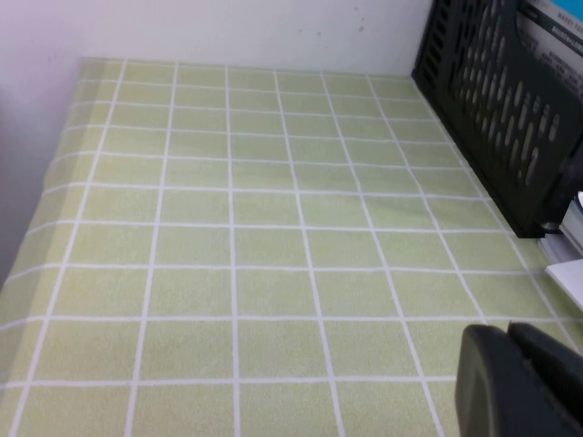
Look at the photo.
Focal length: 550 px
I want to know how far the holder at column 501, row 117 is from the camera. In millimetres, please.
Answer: approximately 426 millimetres
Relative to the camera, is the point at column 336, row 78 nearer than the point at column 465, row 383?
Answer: no
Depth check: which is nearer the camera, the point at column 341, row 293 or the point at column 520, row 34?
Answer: the point at column 341, row 293
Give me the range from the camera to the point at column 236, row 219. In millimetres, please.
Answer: approximately 378 millimetres
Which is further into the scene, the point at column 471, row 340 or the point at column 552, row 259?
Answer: the point at column 552, row 259
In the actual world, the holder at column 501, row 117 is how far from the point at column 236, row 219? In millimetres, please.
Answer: approximately 218 millimetres
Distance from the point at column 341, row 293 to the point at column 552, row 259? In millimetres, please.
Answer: approximately 155 millimetres
